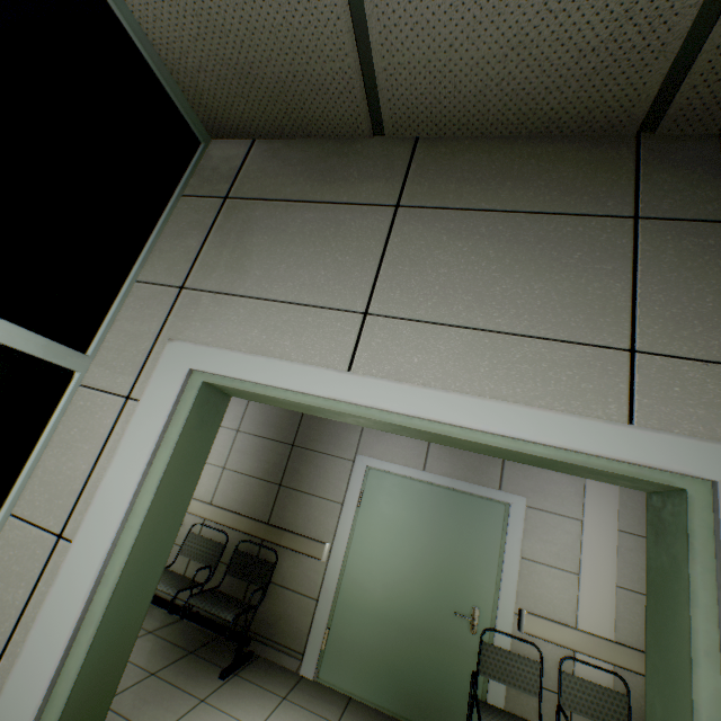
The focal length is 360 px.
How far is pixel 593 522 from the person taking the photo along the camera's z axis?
354cm

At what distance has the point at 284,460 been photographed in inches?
176

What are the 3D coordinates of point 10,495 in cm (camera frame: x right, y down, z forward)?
(-124, 48, 128)

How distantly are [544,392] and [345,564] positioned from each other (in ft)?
11.7

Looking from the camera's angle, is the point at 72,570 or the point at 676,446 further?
the point at 72,570

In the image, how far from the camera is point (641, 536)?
344 centimetres

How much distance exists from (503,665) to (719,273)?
146 inches

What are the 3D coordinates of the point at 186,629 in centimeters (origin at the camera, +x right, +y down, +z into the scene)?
(-184, 284, 382)

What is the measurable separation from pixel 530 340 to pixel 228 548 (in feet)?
14.3

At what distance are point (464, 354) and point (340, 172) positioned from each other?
3.26 feet

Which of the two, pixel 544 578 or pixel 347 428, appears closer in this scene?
pixel 544 578

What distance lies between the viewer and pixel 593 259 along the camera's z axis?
1.17 meters

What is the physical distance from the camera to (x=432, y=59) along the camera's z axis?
1.26 m

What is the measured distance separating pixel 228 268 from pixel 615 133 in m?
1.57

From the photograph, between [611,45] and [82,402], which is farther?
[82,402]

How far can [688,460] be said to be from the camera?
895 millimetres

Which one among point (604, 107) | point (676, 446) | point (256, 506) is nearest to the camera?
point (676, 446)

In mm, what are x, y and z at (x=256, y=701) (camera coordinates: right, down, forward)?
(-868, 2838, 3002)

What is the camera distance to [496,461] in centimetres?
395

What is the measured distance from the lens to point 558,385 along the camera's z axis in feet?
3.44

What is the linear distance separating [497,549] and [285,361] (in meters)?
3.45

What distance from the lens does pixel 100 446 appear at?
1.30m

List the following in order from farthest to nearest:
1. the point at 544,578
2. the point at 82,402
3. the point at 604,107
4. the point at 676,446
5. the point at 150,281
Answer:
the point at 544,578 → the point at 150,281 → the point at 82,402 → the point at 604,107 → the point at 676,446
